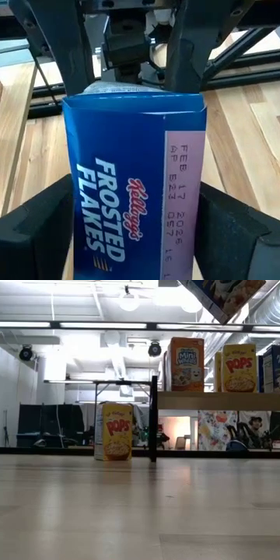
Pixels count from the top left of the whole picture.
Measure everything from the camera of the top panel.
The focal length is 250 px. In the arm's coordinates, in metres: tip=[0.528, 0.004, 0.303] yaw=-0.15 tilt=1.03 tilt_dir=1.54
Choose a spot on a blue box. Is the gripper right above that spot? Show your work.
Blue box: pixel (133, 187)
Where the gripper would land: (130, 186)
Gap right in the image ≈ 0.004 m
Gap up in the image ≈ -0.016 m
Image right, in the arm's axes = (cos(yaw), sin(yaw)) = (cos(-0.15), sin(-0.15)) = (0.989, -0.149)
Image up, in the arm's axes = (-sin(yaw), cos(yaw)) = (0.149, 0.989)
Move = gap right × image right + gap up × image up = 0.004 × (0.989, -0.149) + (-0.016) × (0.149, 0.989) = (0.002, -0.016) m
New position = tip + move = (0.528, 0.004) + (0.002, -0.016) = (0.530, -0.012) m
Length of the move = √(0.002² + (-0.016)²) = 0.016 m
Lined up (within 0.02 m)? 0.016 < 0.02, so yes
